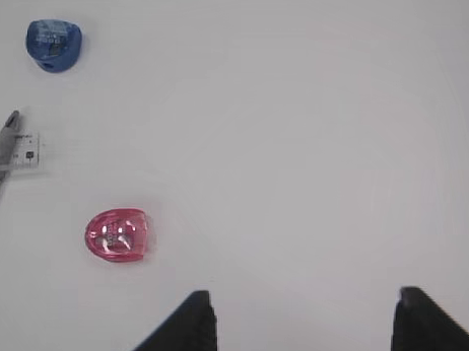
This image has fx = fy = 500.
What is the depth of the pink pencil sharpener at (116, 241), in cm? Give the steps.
Real span ≈ 3.7 cm
Edge pixels: (116, 209), (116, 261)
Span in pixels = 261 - 209 = 52 px
Distance = focal length × real span / span in pixels = 500 × 3.7 / 52 = 35.6 cm
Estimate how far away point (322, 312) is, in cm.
36.7
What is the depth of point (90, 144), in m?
0.389
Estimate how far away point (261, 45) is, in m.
0.425
